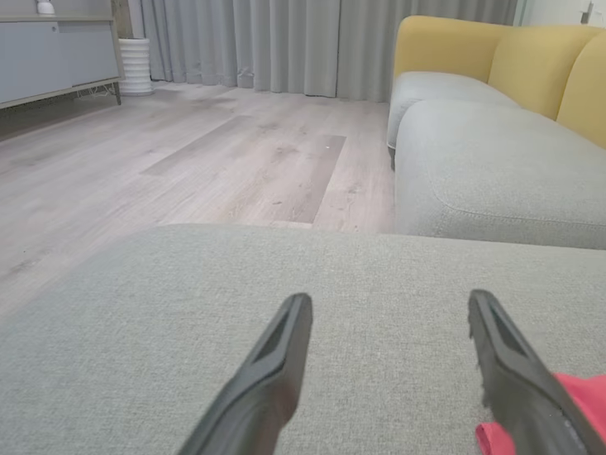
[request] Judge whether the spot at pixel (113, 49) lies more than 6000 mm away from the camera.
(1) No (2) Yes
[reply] (1) No
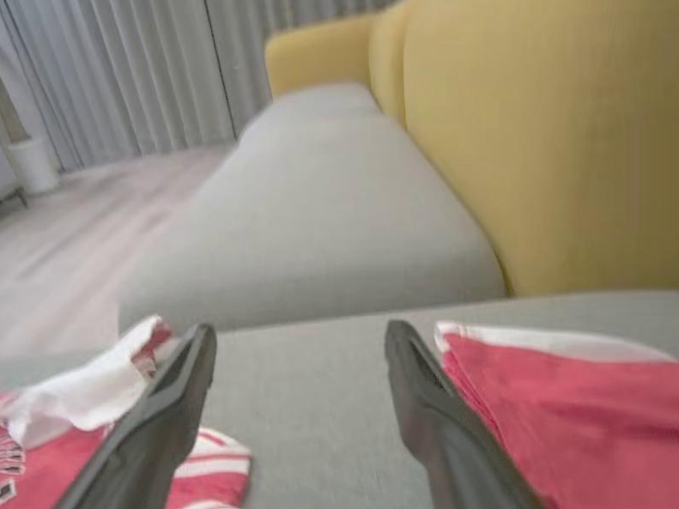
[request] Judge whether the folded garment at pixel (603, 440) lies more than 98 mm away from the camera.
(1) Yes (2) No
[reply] (1) Yes
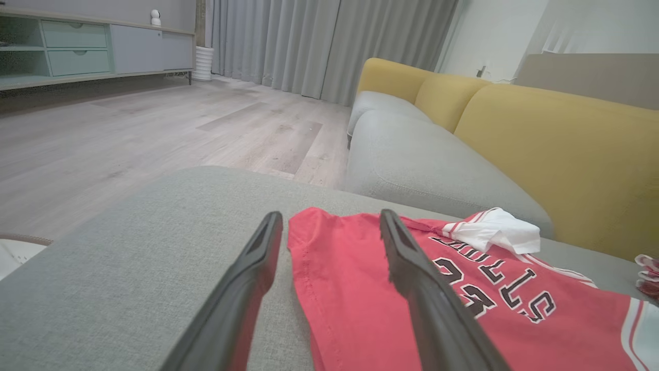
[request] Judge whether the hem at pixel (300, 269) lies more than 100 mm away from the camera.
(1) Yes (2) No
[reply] (1) Yes
